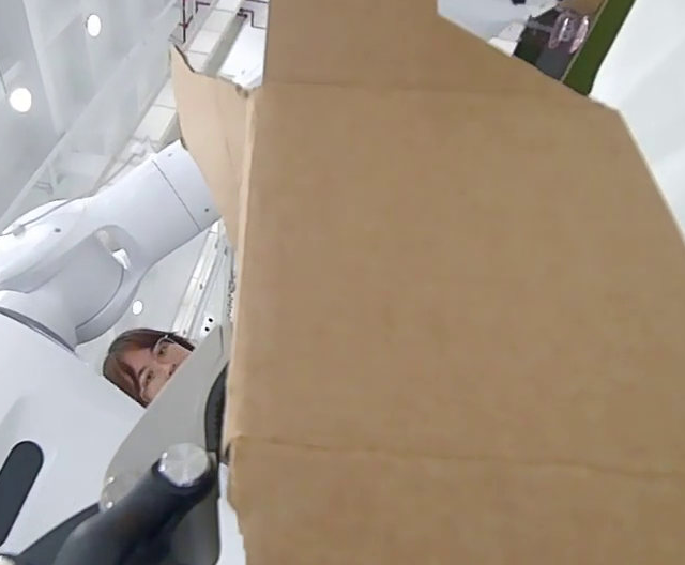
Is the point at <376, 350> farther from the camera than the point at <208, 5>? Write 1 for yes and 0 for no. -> 0
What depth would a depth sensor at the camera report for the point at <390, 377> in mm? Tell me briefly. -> 66 millimeters or so.
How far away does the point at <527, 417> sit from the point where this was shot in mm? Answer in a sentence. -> That's 66 millimeters.
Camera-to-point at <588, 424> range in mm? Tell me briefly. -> About 67 millimeters from the camera.
